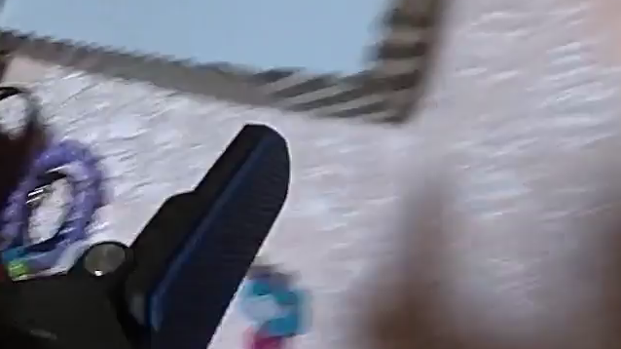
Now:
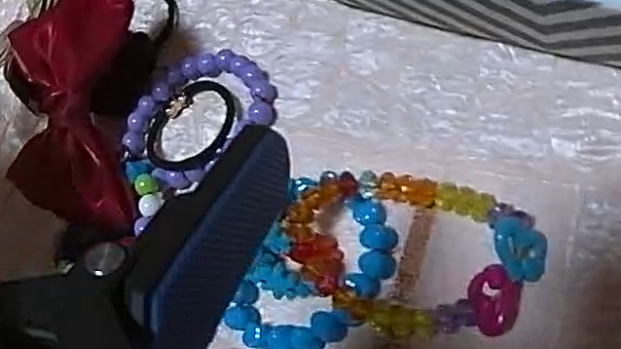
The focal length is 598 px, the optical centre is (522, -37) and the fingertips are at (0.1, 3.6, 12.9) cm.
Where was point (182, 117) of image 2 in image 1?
[43, 205]
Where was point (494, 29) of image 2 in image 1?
[248, 99]
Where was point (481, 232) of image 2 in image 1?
[247, 293]
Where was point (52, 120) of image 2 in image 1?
out of view
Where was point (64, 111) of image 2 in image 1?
out of view
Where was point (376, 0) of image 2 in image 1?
[167, 80]
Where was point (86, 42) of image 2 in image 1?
out of view
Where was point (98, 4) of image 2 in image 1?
out of view
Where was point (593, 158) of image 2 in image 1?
[339, 215]
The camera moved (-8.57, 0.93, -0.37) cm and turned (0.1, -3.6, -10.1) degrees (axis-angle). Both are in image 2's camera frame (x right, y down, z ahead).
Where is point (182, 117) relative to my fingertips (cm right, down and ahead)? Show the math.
In image 1: (43, 205)
Lens distortion: too large to triangulate
Depth by eye ≈ 21.3 cm
Right of the camera ≈ -14.1 cm
Down from the camera ≈ 6.4 cm
From the fingertips = (right, down, depth) - fingertips = (-14.1, 6.4, 21.3) - (0.1, 3.6, 12.9) = (-14.2, 2.8, 8.4) cm
Is that point where the fingertips would close? no
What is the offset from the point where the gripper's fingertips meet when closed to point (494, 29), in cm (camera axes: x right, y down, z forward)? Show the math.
In image 1: (248, 99)
Lens distortion: too large to triangulate
Depth by eye ≈ 21.2 cm
Right of the camera = (x - centre x) × depth / focal length = (494 - 522) × 21.2 / 598 = -1.0 cm
Down from the camera = (y - centre y) × depth / focal length = (29 - (-37)) × 21.2 / 598 = 2.3 cm
From the fingertips = (right, down, depth) - fingertips = (-1.0, 2.3, 21.2) - (0.1, 3.6, 12.9) = (-1.1, -1.3, 8.3) cm
Is that point where the fingertips would close? no
